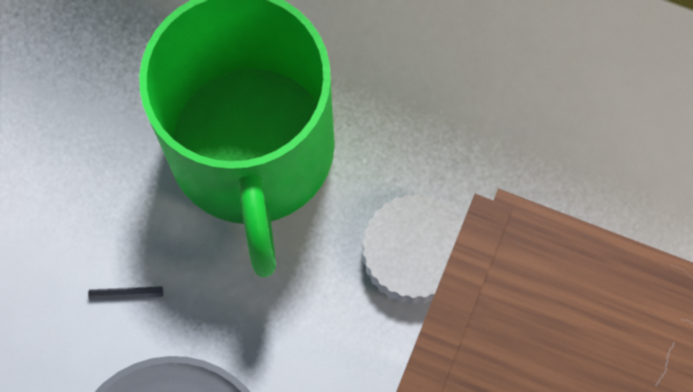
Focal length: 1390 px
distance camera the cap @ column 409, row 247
63.8 cm
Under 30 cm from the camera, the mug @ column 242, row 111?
No
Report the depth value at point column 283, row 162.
58.4 cm
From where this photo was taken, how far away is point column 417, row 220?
64.2 cm
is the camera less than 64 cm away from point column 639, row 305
Yes
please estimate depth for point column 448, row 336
33.3 cm
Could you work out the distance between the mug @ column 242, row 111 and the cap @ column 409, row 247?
10.7 cm
